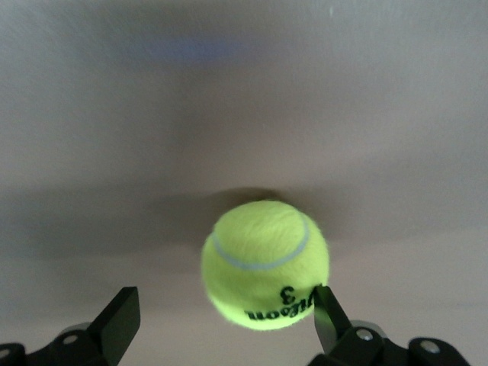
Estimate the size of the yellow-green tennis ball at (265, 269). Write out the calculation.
Real size ≈ 6.1 cm
Edges: (265, 200), (265, 329)
Apparent size = 329 - 200 = 129 px
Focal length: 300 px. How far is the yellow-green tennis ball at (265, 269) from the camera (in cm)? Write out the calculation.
Distance = focal length · real size / apparent size = 300 · 6.1 / 129 = 14.2 cm
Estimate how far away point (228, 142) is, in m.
0.153
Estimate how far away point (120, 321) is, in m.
0.126
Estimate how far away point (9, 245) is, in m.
0.192
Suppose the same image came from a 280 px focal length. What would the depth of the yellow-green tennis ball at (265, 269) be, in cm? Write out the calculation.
Distance = focal length · real size / apparent size = 280 · 6.1 / 129 = 13.2 cm
